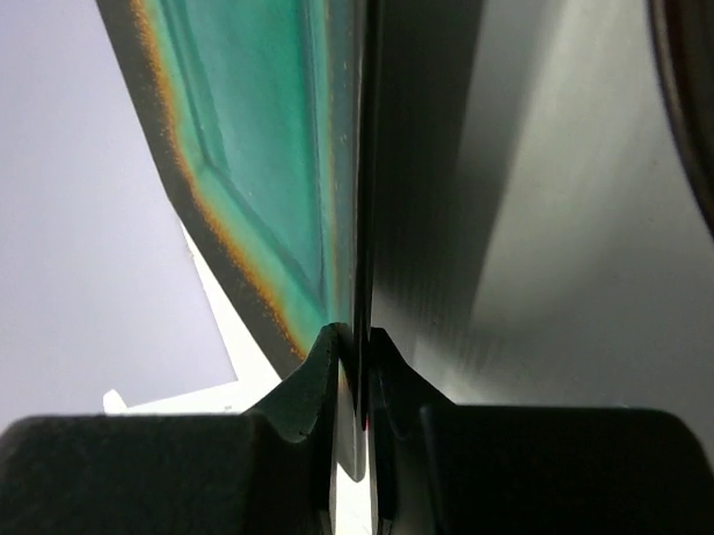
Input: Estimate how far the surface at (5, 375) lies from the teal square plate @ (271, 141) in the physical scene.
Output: ~434 millimeters
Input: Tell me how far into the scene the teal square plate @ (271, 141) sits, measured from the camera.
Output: ~166 millimeters
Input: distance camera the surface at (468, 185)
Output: ~103 millimeters
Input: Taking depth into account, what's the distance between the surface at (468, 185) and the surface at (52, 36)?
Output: ~368 millimeters
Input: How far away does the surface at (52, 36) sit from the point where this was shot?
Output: ~330 millimeters
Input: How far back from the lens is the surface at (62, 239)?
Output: ~401 millimeters
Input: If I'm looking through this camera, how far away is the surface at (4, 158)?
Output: ~350 millimeters
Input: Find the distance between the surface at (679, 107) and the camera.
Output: ~62 millimeters
